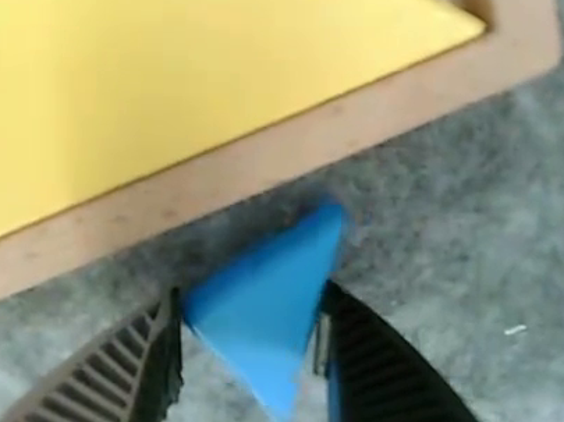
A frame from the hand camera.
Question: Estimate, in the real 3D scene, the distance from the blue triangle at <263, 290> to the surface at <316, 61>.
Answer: About 4.0 cm, straight-line.

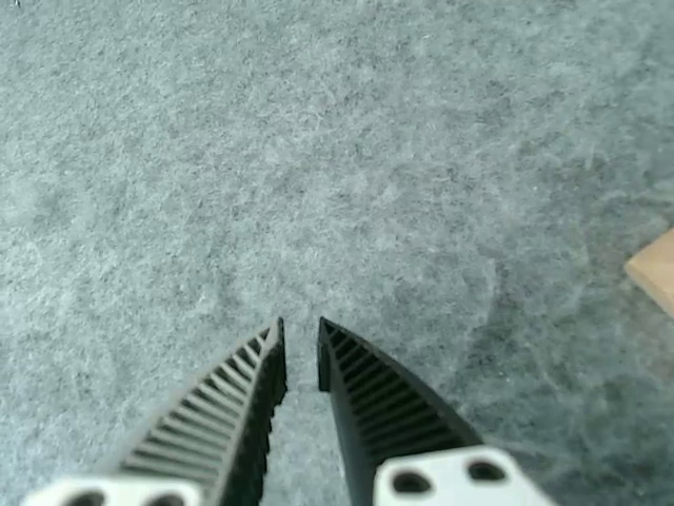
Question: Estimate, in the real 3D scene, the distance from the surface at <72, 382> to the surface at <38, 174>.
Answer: About 10.0 cm, straight-line.

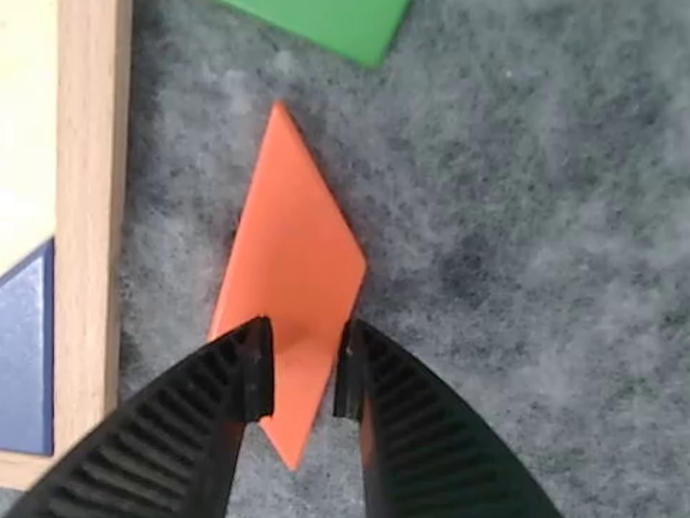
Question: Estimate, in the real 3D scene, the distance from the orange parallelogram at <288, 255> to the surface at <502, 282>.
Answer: About 4.5 cm, straight-line.

